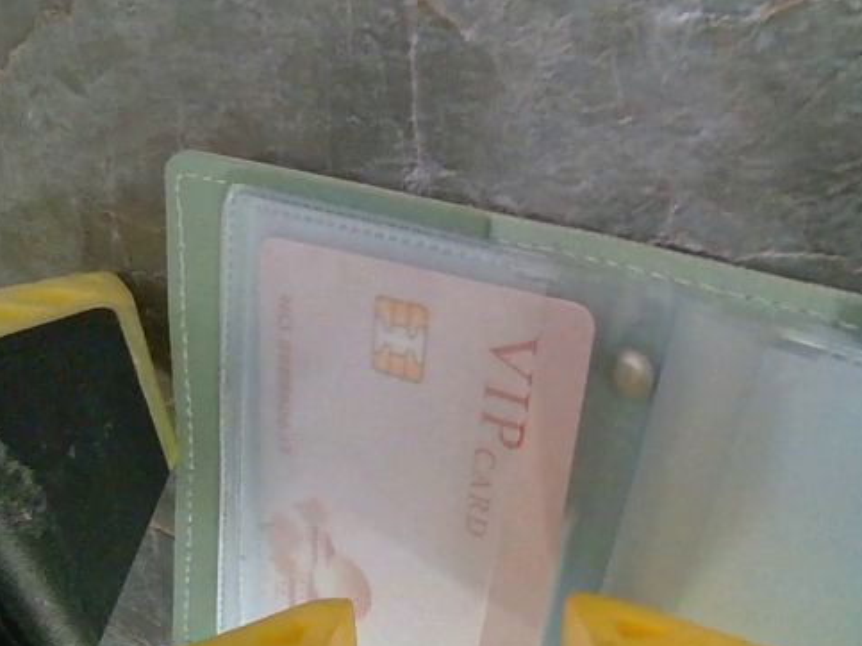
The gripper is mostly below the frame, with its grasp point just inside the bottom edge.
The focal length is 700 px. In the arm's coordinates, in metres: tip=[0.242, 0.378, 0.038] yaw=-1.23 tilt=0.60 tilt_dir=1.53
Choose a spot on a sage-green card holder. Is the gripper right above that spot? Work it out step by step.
Sage-green card holder: pixel (200, 389)
Where the gripper would land: (515, 569)
Error right in the image ~ -0.066 m
Error up in the image ~ 0.020 m
Image right, in the arm's axes = (cos(yaw), sin(yaw)) = (cos(-1.23), sin(-1.23)) = (0.334, -0.942)
Image up, in the arm's axes = (-sin(yaw), cos(yaw)) = (0.942, 0.334)
Move = error right * image right + error up * image up = -0.066 * (0.334, -0.942) + 0.020 * (0.942, 0.334) = (-0.003, 0.069) m
Target = tip + move = (0.242, 0.378) + (-0.003, 0.069) = (0.239, 0.447) m
Distance to move = sqrt((-0.003)**2 + 0.069**2) = 0.069 m
Lined up (within 0.02 m)? 0.069 >= 0.02, so no
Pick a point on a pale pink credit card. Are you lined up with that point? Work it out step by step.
Pale pink credit card: pixel (411, 459)
Where the gripper would land: (515, 569)
Error right in the image ~ -0.018 m
Error up in the image ~ 0.015 m
Image right, in the arm's axes = (cos(yaw), sin(yaw)) = (cos(-1.23), sin(-1.23)) = (0.334, -0.942)
Image up, in the arm's axes = (-sin(yaw), cos(yaw)) = (0.942, 0.334)
Move = error right * image right + error up * image up = -0.018 * (0.334, -0.942) + 0.015 * (0.942, 0.334) = (0.008, 0.022) m
Target = tip + move = (0.242, 0.378) + (0.008, 0.022) = (0.250, 0.400) m
Distance to move = sqrt(0.008**2 + 0.022**2) = 0.023 m
Lined up (within 0.02 m)? 0.023 >= 0.02, so no
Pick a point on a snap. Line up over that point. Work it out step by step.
Snap: pixel (632, 370)
Where the gripper would land: (515, 569)
Error right in the image ~ 0.016 m
Error up in the image ~ 0.034 m
Image right, in the arm's axes = (cos(yaw), sin(yaw)) = (cos(-1.23), sin(-1.23)) = (0.334, -0.942)
Image up, in the arm's axes = (-sin(yaw), cos(yaw)) = (0.942, 0.334)
Move = error right * image right + error up * image up = 0.016 * (0.334, -0.942) + 0.034 * (0.942, 0.334) = (0.037, -0.004) m
Target = tip + move = (0.242, 0.378) + (0.037, -0.004) = (0.279, 0.374) m
Distance to move = sqrt(0.037**2 + (-0.004)**2) = 0.037 m
Lined up before the move (within 0.02 m)? 0.037 >= 0.02, so no
